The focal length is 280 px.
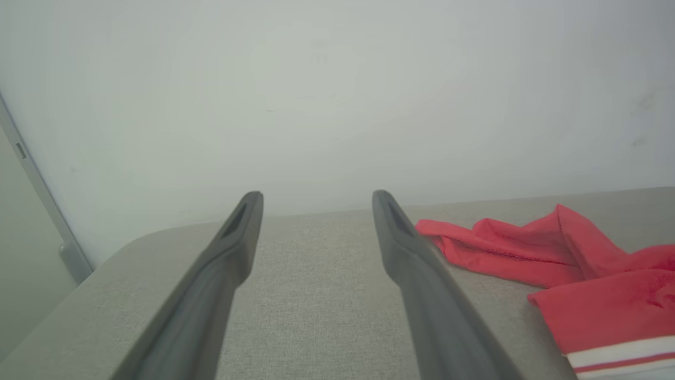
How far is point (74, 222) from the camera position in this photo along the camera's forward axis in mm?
715

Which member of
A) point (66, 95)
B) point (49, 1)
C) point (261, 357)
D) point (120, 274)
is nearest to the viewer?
point (261, 357)

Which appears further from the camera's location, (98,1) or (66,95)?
(66,95)

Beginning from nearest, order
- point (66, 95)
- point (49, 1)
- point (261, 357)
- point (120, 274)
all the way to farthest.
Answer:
point (261, 357) < point (120, 274) < point (49, 1) < point (66, 95)

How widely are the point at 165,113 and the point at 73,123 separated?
233 mm

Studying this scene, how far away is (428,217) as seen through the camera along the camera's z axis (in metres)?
0.453

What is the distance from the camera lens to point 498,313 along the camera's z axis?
276 millimetres

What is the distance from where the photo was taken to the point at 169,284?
0.359m

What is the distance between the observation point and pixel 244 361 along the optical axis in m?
0.255

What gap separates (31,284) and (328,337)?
2.678 feet

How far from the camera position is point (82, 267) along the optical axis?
2.480 ft

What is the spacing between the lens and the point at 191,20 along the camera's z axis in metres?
0.511

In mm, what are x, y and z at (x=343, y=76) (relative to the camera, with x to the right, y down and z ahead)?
(13, -237, 563)

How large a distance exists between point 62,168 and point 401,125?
2.749 feet

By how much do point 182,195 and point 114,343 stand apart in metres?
0.450

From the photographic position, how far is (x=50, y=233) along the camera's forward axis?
0.670 meters

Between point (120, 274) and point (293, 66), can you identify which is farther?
point (293, 66)

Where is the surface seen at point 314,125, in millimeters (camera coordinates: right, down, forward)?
(-50, -144, 607)

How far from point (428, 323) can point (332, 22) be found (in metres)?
0.580

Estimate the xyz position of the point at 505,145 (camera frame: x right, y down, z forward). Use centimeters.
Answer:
(38.6, -10.4, 63.5)

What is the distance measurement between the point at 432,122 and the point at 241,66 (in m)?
0.425

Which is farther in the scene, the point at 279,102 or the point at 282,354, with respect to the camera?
the point at 279,102

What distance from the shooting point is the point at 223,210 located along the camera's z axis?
2.287 feet
